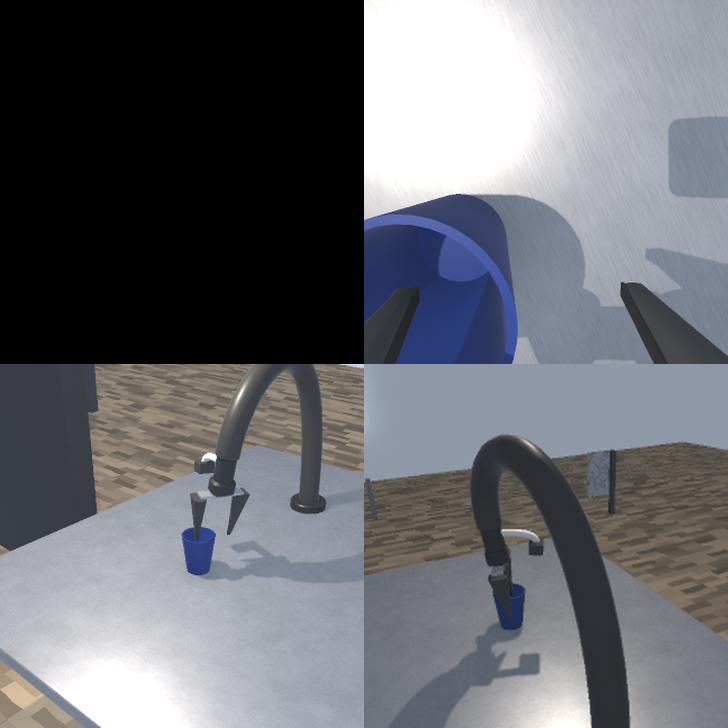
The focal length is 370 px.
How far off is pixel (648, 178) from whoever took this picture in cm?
Approximately 19 centimeters.
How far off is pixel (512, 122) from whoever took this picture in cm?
Approximately 18 centimeters.
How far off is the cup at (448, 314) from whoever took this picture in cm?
Approximately 17 centimeters.
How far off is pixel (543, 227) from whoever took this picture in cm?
Approximately 19 centimeters.
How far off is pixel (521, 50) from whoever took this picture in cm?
Approximately 18 centimeters.
